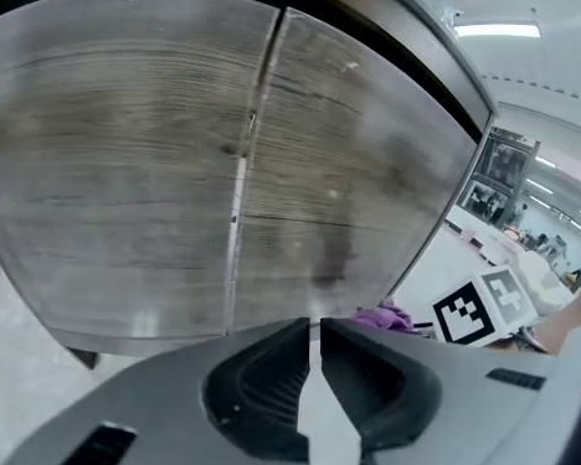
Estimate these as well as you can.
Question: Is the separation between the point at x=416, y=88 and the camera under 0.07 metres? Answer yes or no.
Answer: No.

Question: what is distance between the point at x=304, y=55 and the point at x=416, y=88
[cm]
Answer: About 14.0 centimetres.

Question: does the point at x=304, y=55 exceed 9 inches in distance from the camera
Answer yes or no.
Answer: No.

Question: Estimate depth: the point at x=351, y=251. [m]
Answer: About 0.283 metres.

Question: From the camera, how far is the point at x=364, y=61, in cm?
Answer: About 13.4 centimetres.

